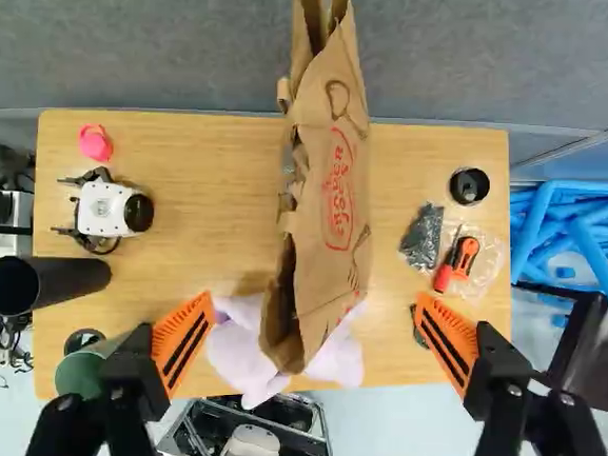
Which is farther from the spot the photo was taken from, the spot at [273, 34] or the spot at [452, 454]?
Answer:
spot at [452, 454]
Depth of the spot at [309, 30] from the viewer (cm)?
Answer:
27.4
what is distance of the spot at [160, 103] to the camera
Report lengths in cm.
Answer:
60.2
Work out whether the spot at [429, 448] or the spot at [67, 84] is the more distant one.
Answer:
spot at [429, 448]
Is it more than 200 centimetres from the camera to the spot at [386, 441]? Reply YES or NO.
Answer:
NO
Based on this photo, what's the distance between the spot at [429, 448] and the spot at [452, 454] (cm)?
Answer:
13.8
